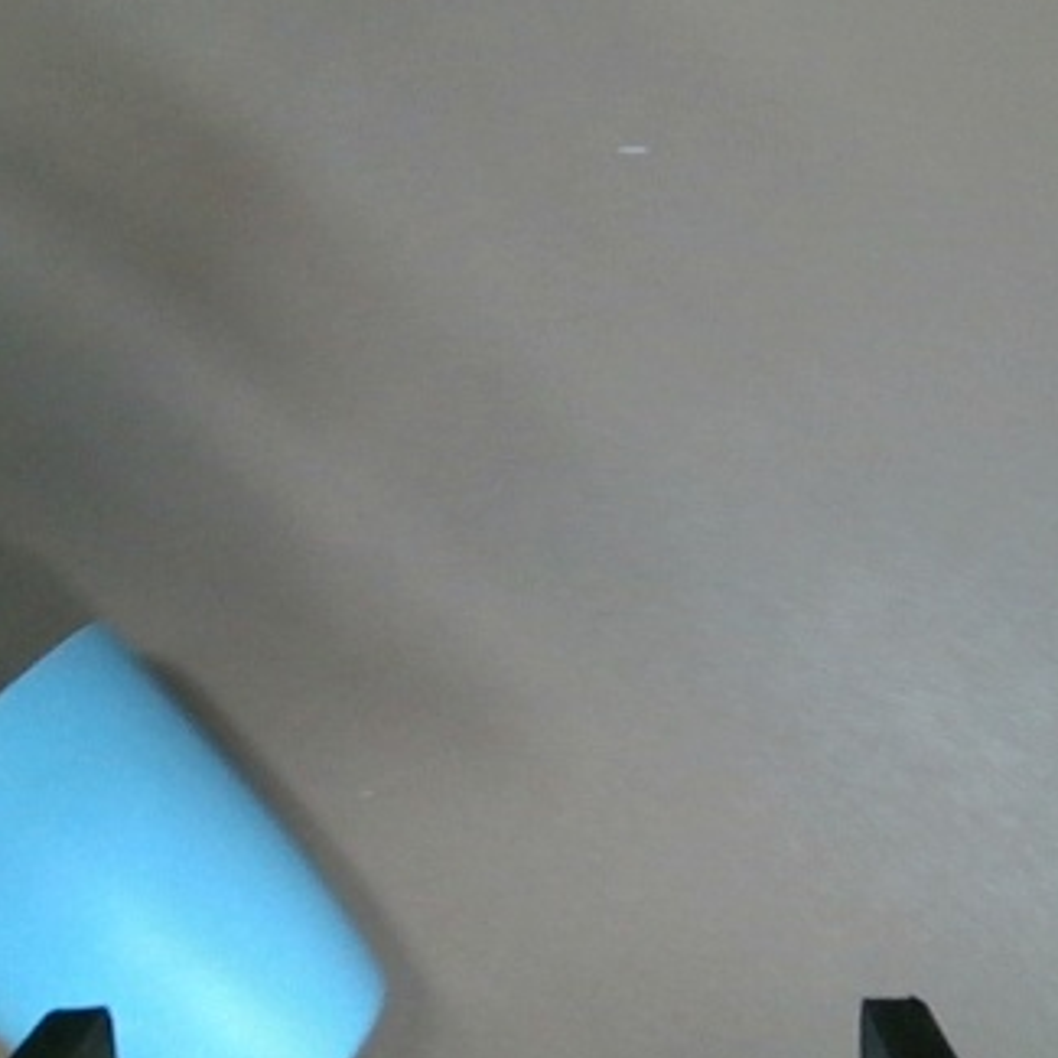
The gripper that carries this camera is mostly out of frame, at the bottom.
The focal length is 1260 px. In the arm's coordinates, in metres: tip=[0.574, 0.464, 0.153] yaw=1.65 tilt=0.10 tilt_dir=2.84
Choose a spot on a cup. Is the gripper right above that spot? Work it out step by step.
Cup: pixel (96, 900)
Going straight down, the gripper lands at: (503, 793)
Error right in the picture ≈ -0.079 m
Error up in the picture ≈ -0.007 m
Picture right, in the arm's axes = (cos(yaw), sin(yaw)) = (cos(1.65), sin(1.65)) = (-0.079, 0.997)
Picture up, in the arm's axes = (-sin(yaw), cos(yaw)) = (-0.997, -0.079)
Move = error right × picture right + error up × picture up = -0.079 × (-0.079, 0.997) + (-0.007) × (-0.997, -0.079) = (0.013, -0.078) m
Goal = tip + move = (0.574, 0.464) + (0.013, -0.078) = (0.587, 0.386) m
Distance to move = √(0.013² + (-0.078)²) = 0.079 m
Lined up (within 0.02 m)? 0.079 ≥ 0.02, so no
